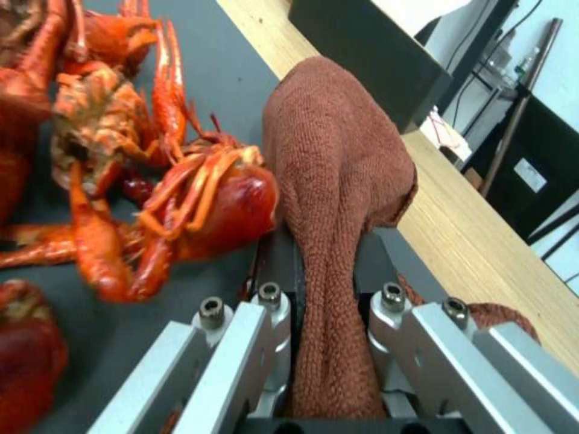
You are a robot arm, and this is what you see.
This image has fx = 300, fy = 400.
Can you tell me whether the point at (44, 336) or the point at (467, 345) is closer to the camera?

point at (467, 345)

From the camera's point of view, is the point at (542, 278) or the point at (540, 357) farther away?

point at (542, 278)

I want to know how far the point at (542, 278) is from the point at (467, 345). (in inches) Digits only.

15.5

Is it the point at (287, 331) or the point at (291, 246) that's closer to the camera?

point at (287, 331)

